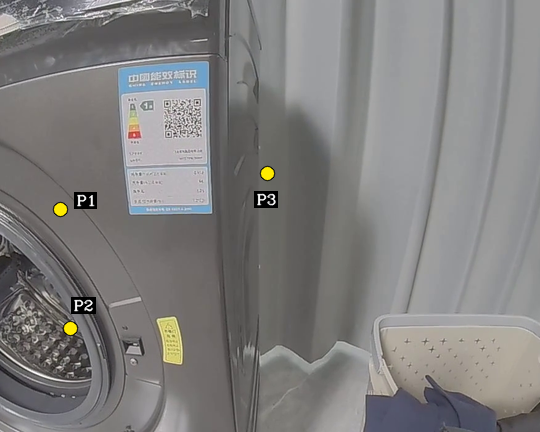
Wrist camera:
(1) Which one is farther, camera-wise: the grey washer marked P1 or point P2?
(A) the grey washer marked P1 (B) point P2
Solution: (B)
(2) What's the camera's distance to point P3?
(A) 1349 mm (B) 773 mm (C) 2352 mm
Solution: (B)
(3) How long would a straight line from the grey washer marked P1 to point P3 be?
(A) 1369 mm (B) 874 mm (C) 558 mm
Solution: (C)
